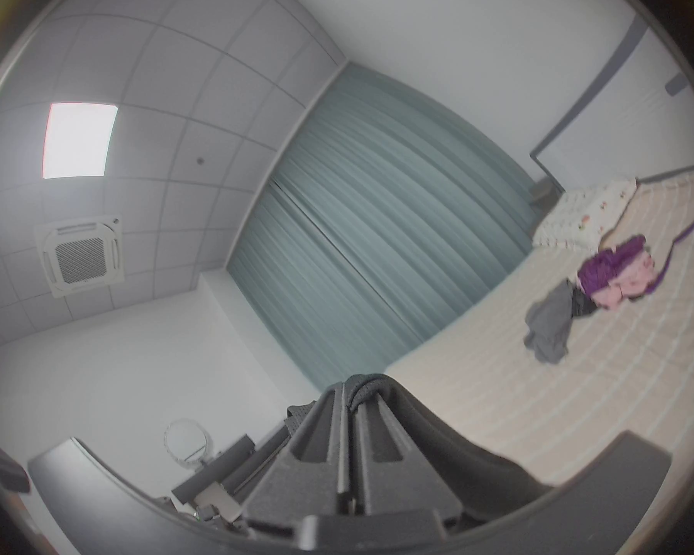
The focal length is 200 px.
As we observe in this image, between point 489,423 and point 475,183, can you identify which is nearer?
point 489,423

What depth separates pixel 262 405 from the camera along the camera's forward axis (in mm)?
2224

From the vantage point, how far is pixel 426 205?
1600 mm

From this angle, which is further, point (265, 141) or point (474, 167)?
point (265, 141)

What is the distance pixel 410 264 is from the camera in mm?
1746

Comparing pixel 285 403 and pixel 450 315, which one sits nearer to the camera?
pixel 450 315

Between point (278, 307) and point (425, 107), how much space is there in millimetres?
2789

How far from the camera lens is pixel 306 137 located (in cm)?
197.1

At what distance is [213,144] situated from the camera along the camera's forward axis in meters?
1.465

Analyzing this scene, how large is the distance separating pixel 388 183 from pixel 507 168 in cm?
105.1

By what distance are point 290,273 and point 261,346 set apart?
110.2 centimetres

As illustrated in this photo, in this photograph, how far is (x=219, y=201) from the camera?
2031mm

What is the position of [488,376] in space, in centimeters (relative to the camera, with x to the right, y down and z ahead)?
(53.0, 36.7, 60.2)

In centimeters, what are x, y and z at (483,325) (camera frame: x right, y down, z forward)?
(74.4, 25.9, 94.2)

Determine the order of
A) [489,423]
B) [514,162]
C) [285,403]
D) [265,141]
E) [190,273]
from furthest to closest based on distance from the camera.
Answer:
[190,273] > [285,403] > [265,141] > [514,162] > [489,423]

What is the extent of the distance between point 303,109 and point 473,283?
8.259ft

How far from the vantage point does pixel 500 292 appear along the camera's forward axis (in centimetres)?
107.3

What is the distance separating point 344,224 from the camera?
1.957 m

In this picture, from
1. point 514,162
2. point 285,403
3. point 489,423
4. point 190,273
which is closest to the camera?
point 489,423

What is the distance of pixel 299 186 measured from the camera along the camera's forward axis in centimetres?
211.7

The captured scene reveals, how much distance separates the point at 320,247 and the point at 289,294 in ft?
2.479

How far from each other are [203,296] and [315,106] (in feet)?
9.882

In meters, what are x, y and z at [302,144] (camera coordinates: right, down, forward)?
(-0.509, -1.519, 2.008)
